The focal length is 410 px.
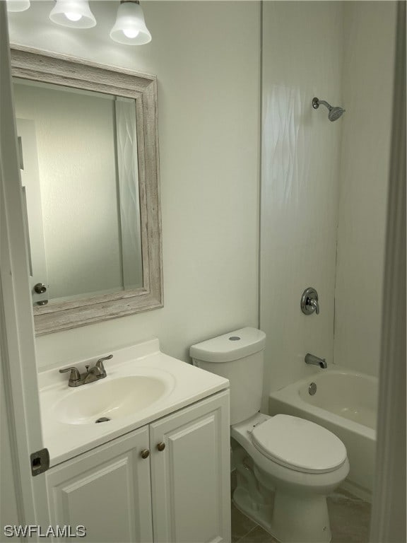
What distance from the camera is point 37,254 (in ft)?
4.91

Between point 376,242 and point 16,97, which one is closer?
point 376,242

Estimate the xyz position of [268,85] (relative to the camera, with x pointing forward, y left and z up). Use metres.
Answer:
(2.04, -0.33, 0.92)

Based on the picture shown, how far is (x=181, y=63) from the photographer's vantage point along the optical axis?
181 cm

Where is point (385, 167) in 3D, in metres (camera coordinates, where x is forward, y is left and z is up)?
(0.45, -0.20, 0.11)

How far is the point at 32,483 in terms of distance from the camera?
33.0 inches

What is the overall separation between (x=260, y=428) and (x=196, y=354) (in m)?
0.45

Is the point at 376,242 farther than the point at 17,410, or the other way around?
the point at 17,410

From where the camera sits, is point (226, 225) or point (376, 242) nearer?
point (376, 242)

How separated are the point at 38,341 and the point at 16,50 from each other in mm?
1002

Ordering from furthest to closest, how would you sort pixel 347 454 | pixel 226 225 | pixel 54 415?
1. pixel 226 225
2. pixel 347 454
3. pixel 54 415

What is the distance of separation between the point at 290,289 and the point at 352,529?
32.8 inches

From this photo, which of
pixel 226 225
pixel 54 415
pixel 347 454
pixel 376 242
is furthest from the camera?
pixel 226 225

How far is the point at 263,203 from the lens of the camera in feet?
7.07

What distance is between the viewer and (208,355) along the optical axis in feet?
6.15

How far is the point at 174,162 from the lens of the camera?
184cm

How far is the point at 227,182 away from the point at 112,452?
4.36 feet

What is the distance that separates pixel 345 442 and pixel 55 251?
4.17 ft

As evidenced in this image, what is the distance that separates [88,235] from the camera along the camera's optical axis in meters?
1.63

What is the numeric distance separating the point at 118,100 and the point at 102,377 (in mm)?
1104

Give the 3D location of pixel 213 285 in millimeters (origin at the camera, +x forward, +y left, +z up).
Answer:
(2066, -48, -73)

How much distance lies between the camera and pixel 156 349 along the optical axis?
6.12 ft

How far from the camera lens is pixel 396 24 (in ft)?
1.09
